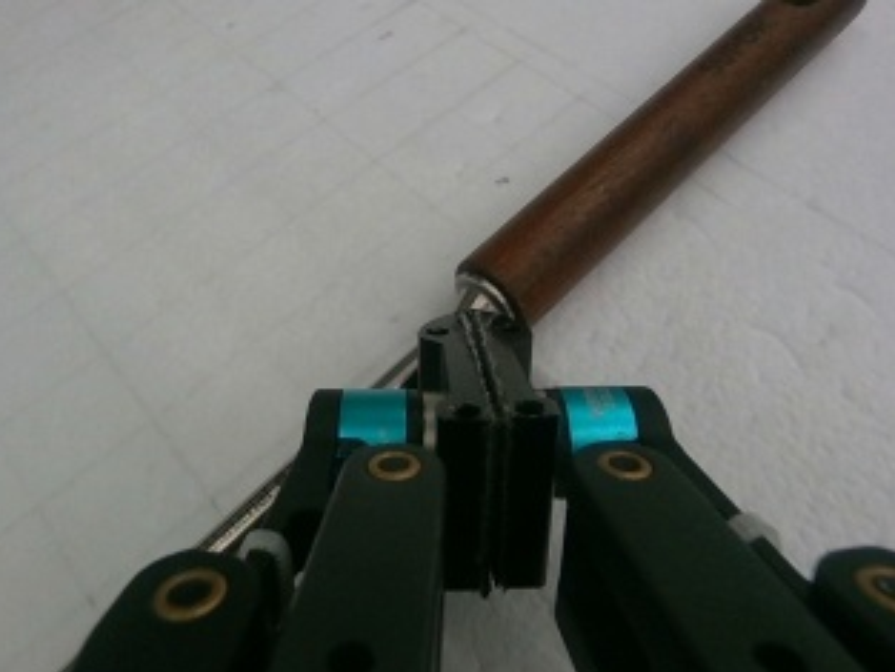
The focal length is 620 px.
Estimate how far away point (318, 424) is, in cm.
8.3
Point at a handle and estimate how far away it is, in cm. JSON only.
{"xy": [530, 264], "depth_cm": 9.9}
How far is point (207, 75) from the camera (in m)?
0.162
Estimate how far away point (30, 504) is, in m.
0.109
